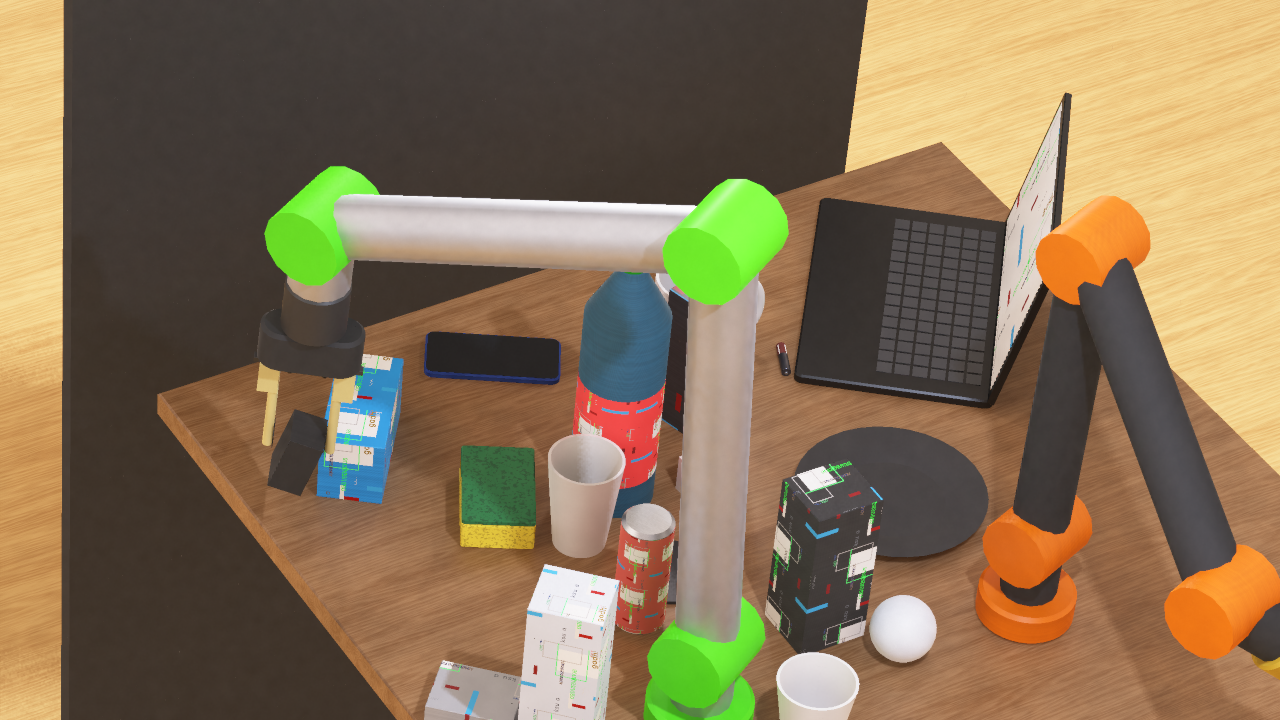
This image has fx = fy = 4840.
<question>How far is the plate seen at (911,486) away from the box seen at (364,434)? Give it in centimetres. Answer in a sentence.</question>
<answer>The vector from the plate seen at (911,486) to the box seen at (364,434) has a length of 57 centimeters.</answer>
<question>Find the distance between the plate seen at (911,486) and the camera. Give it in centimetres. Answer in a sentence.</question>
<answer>The plate seen at (911,486) appears at a camera distance of 498 centimeters.</answer>
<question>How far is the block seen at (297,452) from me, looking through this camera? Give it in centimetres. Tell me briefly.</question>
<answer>The depth of the block seen at (297,452) is 475 centimeters.</answer>
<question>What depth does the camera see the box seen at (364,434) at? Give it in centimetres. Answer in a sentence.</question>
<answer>Measured from the camera, the box seen at (364,434) is 486 centimeters away.</answer>
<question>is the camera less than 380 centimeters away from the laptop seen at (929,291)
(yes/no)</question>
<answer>No.</answer>
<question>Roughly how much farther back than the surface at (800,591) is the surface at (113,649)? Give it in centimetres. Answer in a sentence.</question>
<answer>Seen from the camera, the surface at (113,649) lies further off than the surface at (800,591) by about 75 centimeters.</answer>
